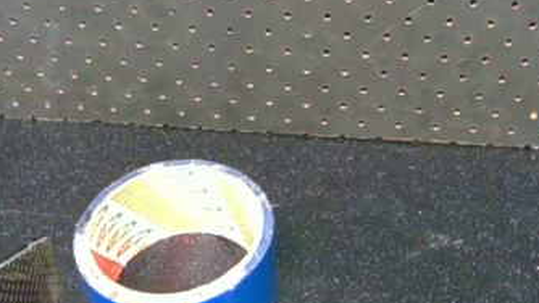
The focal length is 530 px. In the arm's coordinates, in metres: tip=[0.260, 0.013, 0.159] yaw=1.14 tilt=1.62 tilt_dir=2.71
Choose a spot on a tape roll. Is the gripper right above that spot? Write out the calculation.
Tape roll: pixel (178, 260)
Spot straight below the gripper: below the image
Error right in the image ≈ -0.071 m
Error up in the image ≈ 0.107 m
Image right, in the arm's axes = (cos(yaw), sin(yaw)) = (cos(1.14), sin(1.14)) = (0.418, 0.909)
Image up, in the arm's axes = (-sin(yaw), cos(yaw)) = (-0.909, 0.418)
Move = error right · image right + error up · image up = -0.071 · (0.418, 0.909) + 0.107 · (-0.909, 0.418) = (-0.127, -0.020) m
New position = tip + move = (0.260, 0.013) + (-0.127, -0.020) = (0.133, -0.007) m
Length of the move = √((-0.127)² + (-0.020)²) = 0.129 m
Lined up (within 0.02 m)? 0.129 ≥ 0.02, so no
